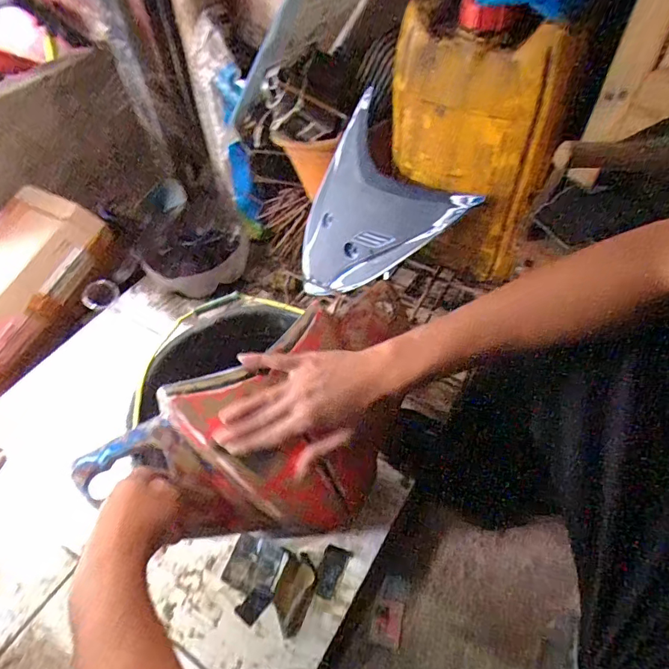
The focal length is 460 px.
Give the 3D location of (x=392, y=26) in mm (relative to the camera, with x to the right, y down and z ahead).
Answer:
(85, -450, 671)

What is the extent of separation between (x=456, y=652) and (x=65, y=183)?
137.0 centimetres

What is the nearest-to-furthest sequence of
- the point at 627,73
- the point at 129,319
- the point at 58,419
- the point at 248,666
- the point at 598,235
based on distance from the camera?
1. the point at 627,73
2. the point at 598,235
3. the point at 248,666
4. the point at 58,419
5. the point at 129,319

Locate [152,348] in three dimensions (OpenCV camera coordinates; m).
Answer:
(-0.407, 0.032, 1.026)

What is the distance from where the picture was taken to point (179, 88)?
3.696 ft

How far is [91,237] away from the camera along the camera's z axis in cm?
104.5

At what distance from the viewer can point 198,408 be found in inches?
18.08

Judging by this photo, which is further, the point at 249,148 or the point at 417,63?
the point at 249,148

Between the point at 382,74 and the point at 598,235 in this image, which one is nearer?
the point at 598,235

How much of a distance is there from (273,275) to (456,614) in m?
0.789

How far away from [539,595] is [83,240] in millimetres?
1124

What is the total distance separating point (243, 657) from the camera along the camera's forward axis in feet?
2.178

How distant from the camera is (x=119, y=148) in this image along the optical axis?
119.7 centimetres

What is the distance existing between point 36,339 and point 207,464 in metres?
0.748

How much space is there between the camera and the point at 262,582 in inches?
28.43

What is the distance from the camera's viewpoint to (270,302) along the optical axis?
0.721 metres

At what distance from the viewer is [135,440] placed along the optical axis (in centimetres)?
46.0

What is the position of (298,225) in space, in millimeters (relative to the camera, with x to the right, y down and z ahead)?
(-82, -245, 1030)

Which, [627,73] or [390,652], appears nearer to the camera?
[627,73]

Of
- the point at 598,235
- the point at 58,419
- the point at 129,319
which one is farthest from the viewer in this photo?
the point at 129,319

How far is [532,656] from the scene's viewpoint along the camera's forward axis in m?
0.665

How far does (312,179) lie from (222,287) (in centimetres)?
34.7

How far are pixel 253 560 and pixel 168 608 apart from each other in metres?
0.144
